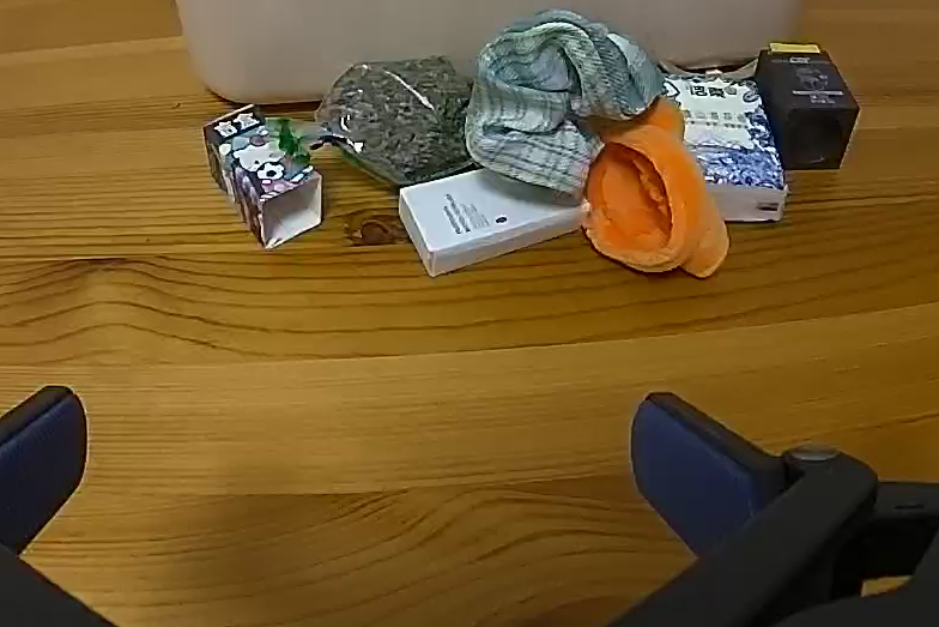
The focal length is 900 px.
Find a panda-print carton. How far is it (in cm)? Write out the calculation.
Pixel: (262, 178)
Opposite edges: (222, 116), (305, 231)
Apparent span = sqrt((305 - 222)^2 + (231 - 116)^2) = 142 px
Real span: about 5.6 cm
Distance from the camera = focal length * real span / apparent span = 900 * 5.6 / 142 = 35.5 cm
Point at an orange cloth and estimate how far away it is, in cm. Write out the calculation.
Pixel: (655, 202)
Opposite edges: (614, 127), (672, 271)
Apparent span = sqrt((672 - 614)^2 + (271 - 127)^2) = 155 px
Real span: about 5.4 cm
Distance from the camera = focal length * real span / apparent span = 900 * 5.4 / 155 = 31.4 cm
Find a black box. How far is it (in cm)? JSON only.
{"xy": [811, 106], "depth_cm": 32.6}
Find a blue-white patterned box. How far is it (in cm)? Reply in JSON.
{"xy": [733, 148], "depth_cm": 32.2}
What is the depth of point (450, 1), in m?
0.34
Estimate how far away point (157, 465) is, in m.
0.26
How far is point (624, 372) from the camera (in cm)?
27.9
